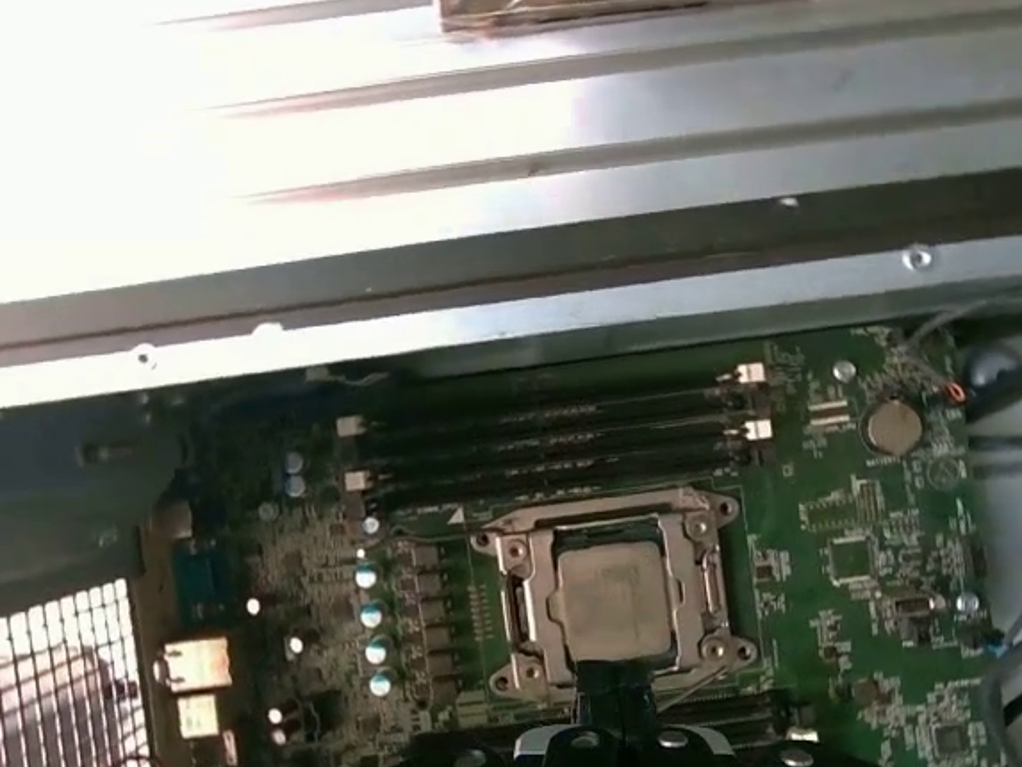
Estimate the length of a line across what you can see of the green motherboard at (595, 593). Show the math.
Real size ≈ 28.1 cm
Edge pixels: (231, 625), (978, 561)
Size in the image = √((978 - 231)² + (625 - 561)²) = 750 px
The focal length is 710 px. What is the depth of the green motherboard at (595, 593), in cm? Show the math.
Distance = focal length · real size / size in the image = 710 · 28.1 / 750 = 26.6 cm
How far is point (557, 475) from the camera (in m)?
0.271
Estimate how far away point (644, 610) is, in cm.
26.3
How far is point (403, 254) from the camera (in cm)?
12.3
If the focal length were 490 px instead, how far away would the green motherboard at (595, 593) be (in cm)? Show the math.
Distance = focal length · real size / size in the image = 490 · 28.1 / 750 = 18.4 cm
